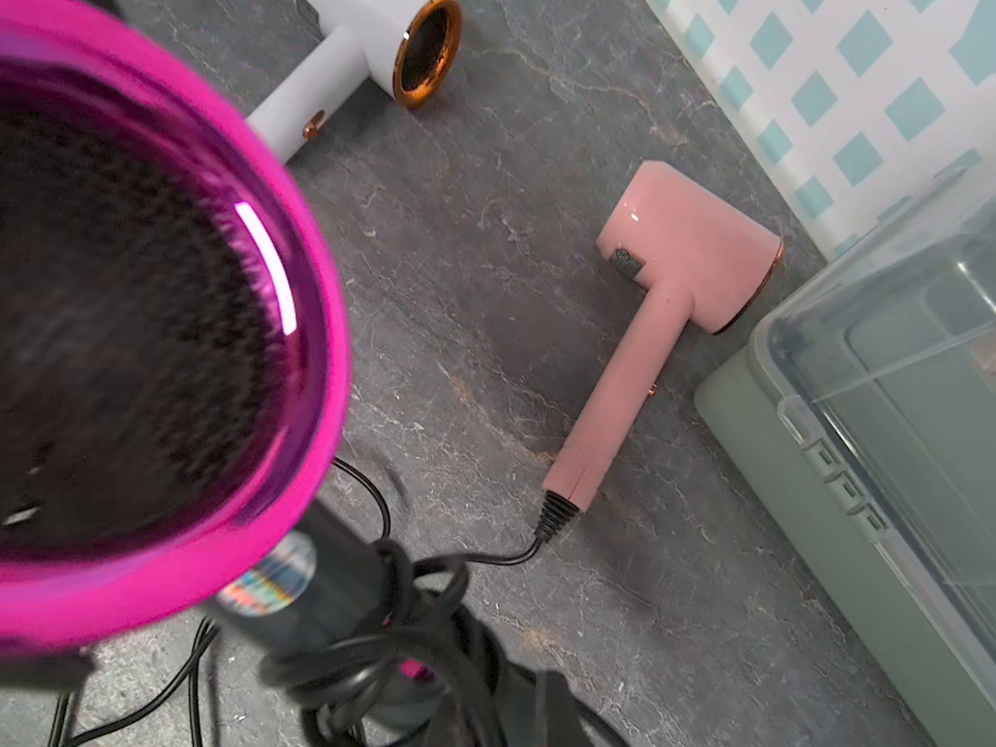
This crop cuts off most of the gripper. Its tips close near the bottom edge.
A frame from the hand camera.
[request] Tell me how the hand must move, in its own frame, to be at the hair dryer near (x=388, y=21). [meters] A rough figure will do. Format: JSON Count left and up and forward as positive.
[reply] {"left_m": 0.07, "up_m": 0.15, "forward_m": 0.38}
